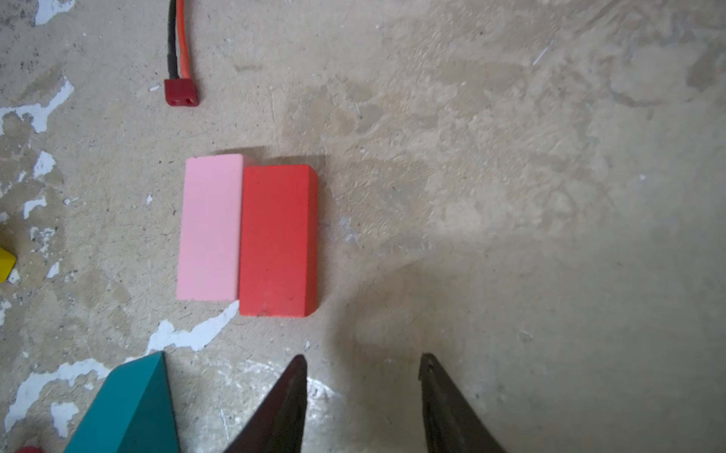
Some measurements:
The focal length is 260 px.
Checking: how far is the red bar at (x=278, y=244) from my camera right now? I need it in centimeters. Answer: About 11 cm
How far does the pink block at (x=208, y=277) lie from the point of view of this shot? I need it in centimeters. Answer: About 11 cm
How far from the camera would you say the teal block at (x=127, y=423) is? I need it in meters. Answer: About 0.10 m
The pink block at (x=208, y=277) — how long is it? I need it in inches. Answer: About 2 in
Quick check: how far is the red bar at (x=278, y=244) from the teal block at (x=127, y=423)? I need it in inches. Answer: About 3 in
